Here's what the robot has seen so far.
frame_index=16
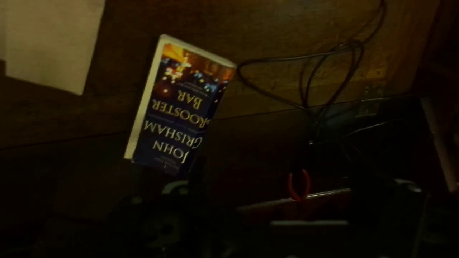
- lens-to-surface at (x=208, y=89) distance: 35.1 centimetres.
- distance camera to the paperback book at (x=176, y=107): 36.3 centimetres.
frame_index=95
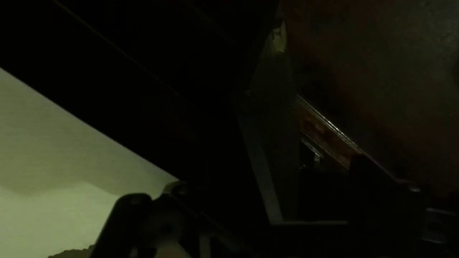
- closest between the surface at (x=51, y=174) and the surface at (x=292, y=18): The surface at (x=51, y=174).
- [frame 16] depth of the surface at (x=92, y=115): 37.9 centimetres.
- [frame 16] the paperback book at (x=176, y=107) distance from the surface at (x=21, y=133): 22.2 centimetres.
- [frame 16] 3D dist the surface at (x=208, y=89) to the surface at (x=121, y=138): 16.5 centimetres.
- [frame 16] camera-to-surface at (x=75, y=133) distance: 38.8 centimetres.
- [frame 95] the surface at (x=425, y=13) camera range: 27.0 centimetres.
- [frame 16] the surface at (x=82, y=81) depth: 35.0 centimetres.
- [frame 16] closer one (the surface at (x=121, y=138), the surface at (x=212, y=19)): The surface at (x=212, y=19).
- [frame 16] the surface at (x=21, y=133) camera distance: 37.2 centimetres.
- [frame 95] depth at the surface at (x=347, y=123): 36.4 centimetres.
